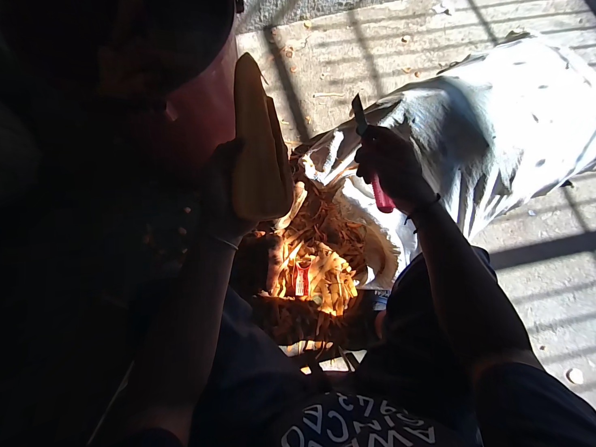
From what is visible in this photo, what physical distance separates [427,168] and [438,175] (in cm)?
3.7

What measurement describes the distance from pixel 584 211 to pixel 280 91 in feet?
4.38

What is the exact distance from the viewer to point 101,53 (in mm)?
733

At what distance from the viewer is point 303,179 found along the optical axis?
100.7cm

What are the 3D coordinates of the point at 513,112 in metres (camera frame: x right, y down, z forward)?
(0.613, -0.315, 0.753)

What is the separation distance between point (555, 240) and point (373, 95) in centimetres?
92.3

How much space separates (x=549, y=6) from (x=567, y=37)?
0.28 metres

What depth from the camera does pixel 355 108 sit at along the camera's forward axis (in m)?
0.40

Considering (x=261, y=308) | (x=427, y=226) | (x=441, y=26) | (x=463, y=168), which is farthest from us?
(x=441, y=26)

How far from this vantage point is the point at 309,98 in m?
1.13

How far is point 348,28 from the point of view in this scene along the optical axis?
1.24 metres

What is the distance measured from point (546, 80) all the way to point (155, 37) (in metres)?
1.11

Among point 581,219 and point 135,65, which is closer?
point 135,65

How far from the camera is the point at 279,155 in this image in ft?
1.11

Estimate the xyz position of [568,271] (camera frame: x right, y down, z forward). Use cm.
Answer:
(102.3, 18.2, 100.4)

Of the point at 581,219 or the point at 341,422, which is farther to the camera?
the point at 581,219

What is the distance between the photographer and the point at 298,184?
97.2cm

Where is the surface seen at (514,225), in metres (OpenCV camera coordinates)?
(0.840, 0.009, 1.029)

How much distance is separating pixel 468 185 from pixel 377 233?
0.953 ft

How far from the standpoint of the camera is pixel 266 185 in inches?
13.25

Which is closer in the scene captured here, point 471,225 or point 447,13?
point 471,225

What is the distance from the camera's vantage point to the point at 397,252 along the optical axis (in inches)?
32.10

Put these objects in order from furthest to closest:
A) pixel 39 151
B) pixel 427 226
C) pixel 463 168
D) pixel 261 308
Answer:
pixel 39 151 > pixel 261 308 > pixel 463 168 > pixel 427 226
